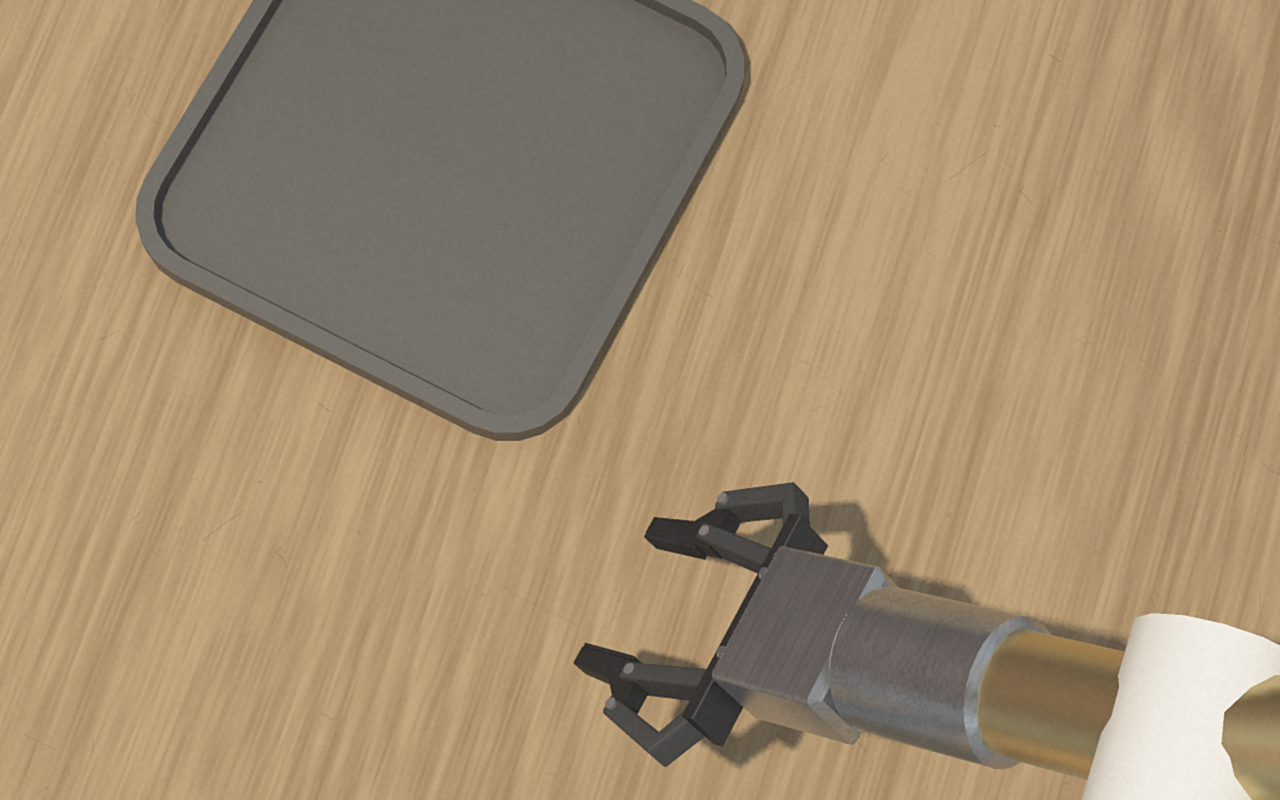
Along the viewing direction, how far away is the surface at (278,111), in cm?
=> ~115.3cm
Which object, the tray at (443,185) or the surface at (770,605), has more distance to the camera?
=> The tray at (443,185)
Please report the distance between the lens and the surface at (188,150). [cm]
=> ~114.4cm
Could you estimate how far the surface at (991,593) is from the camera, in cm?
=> ~110.3cm
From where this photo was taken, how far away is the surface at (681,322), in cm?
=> ~113.3cm
